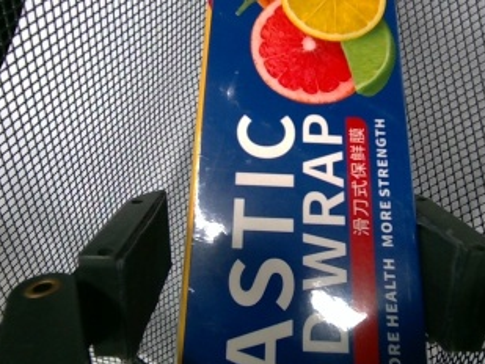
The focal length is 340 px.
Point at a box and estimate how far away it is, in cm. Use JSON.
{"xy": [303, 295], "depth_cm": 6.4}
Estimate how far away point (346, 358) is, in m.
0.061
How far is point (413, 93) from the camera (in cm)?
16.4
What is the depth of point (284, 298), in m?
0.064
